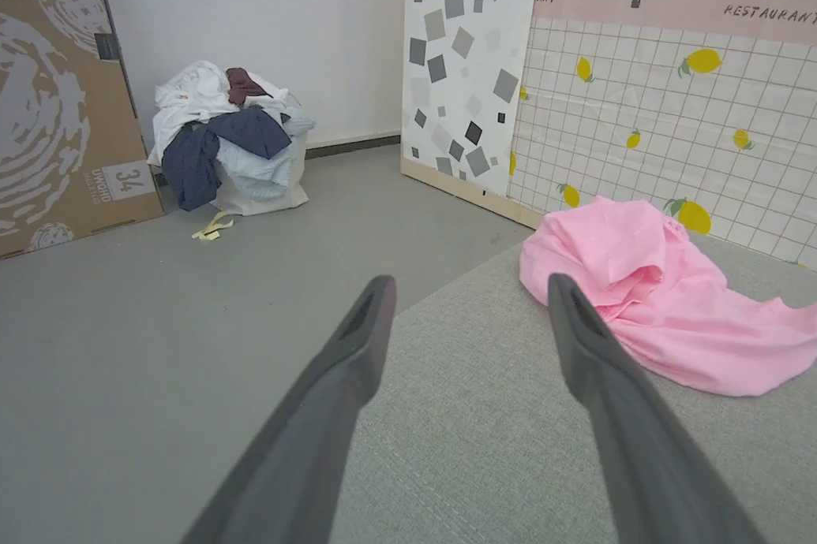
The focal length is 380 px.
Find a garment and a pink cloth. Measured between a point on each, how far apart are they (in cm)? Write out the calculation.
Garment: at (245, 126), depth ~ 109.5 cm
Pink cloth: at (725, 343), depth ~ 28.7 cm
Difference across the image ~ 92.3 cm
Depth difference = 109.5 - 28.7 = 80.8 cm
Distance = sqrt(difference across the image**2 + depth difference**2) = sqrt(92.3**2 + 80.8**2) = 122.7 cm
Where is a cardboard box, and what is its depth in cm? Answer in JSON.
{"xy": [51, 177], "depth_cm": 103.4}
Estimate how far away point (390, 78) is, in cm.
188.7
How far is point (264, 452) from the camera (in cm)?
5.9
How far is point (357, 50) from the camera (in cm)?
171.7
